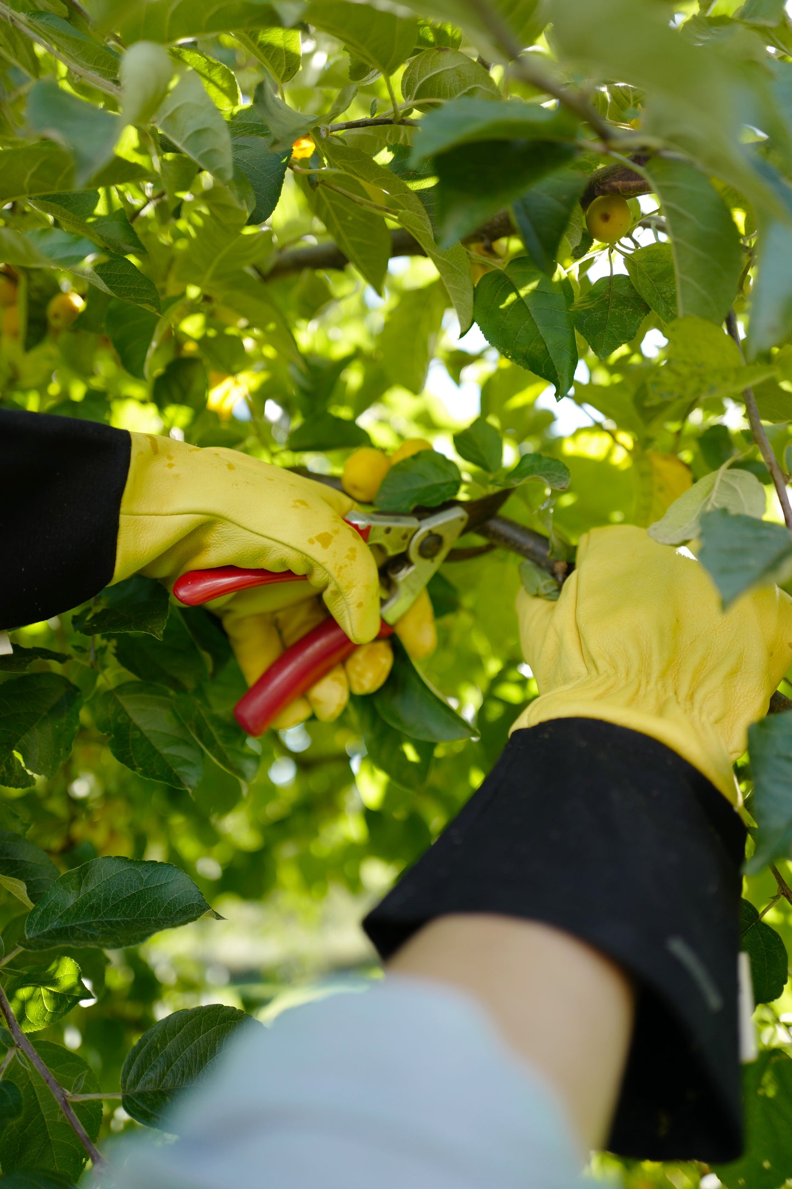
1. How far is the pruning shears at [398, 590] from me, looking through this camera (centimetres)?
The pruning shears at [398, 590] lies at roughly 61.5 cm from the camera.
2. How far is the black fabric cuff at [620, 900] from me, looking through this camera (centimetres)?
The black fabric cuff at [620, 900] lies at roughly 36.5 cm from the camera.
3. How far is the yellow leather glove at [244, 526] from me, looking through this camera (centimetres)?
The yellow leather glove at [244, 526] lies at roughly 52.8 cm from the camera.
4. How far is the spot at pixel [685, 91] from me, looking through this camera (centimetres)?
The spot at pixel [685, 91] lies at roughly 33.9 cm from the camera.
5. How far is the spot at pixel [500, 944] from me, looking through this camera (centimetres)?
The spot at pixel [500, 944] lies at roughly 35.9 cm from the camera.
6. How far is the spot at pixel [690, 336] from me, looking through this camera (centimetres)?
The spot at pixel [690, 336] lies at roughly 43.7 cm from the camera.
